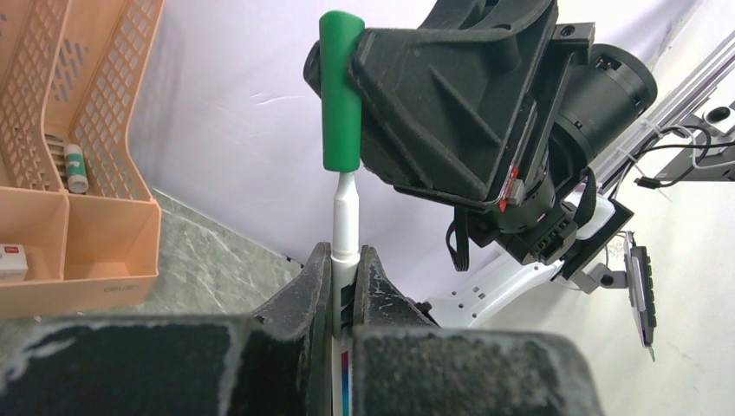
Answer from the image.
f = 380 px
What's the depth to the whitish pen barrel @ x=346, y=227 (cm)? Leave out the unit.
11.5

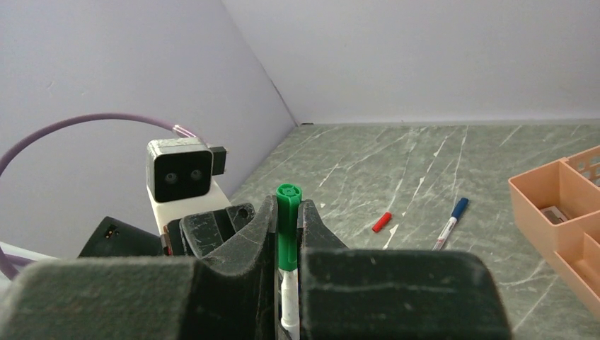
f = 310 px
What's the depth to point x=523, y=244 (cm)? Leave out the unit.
40.6

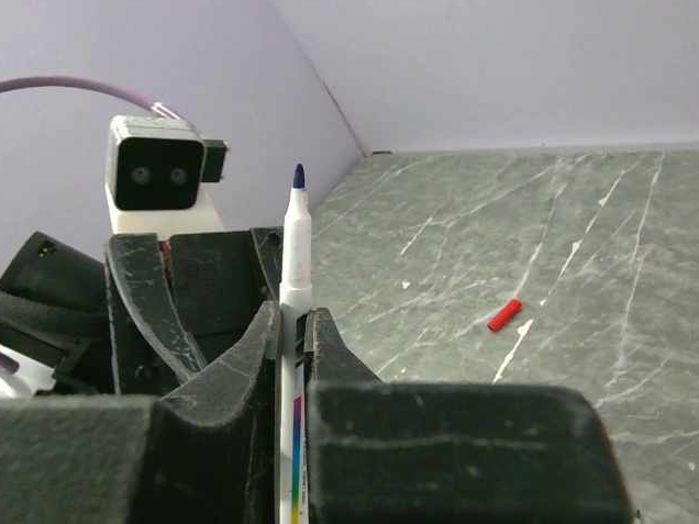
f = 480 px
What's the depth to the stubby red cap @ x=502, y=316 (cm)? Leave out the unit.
51.6

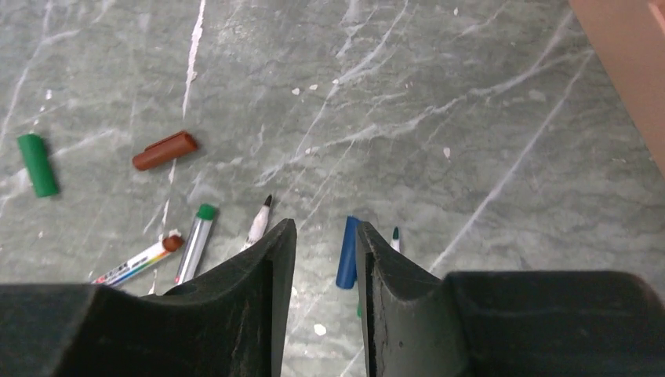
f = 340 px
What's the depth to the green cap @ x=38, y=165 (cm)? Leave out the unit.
22.5

